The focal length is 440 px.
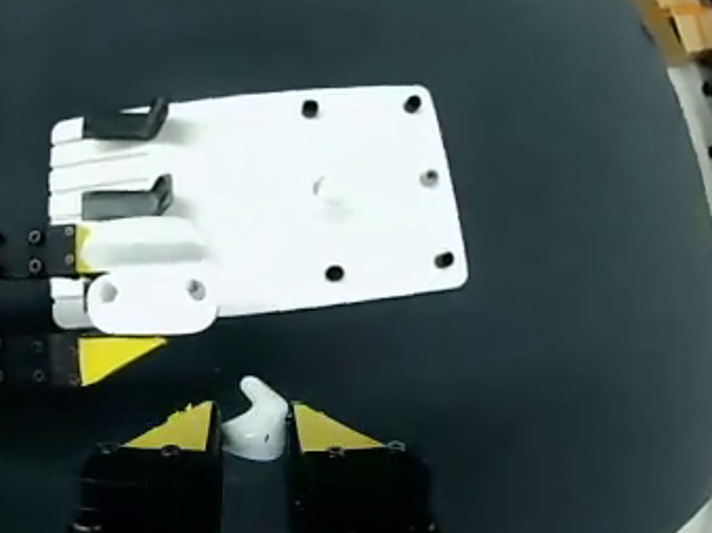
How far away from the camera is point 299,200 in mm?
300

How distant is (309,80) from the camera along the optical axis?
0.322 metres

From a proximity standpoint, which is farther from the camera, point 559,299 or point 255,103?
point 559,299

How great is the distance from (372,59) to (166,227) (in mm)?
259

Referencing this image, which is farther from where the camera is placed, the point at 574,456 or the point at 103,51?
the point at 574,456

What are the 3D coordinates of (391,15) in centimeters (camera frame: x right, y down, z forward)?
(4.1, -21.8, 34.7)

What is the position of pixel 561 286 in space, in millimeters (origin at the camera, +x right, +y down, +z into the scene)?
(175, 18, 346)

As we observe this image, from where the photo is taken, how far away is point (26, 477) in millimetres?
244

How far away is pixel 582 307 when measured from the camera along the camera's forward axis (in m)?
0.348

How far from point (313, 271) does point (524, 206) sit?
183 mm

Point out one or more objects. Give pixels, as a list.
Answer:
- small white earbud (255,437)

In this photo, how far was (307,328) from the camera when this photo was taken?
30.0 cm

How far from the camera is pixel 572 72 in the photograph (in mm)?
382

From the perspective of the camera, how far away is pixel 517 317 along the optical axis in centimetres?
33.4

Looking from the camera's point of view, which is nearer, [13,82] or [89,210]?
[89,210]

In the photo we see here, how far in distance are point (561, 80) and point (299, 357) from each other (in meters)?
0.353

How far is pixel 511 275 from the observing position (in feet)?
1.103

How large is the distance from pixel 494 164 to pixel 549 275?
101 mm
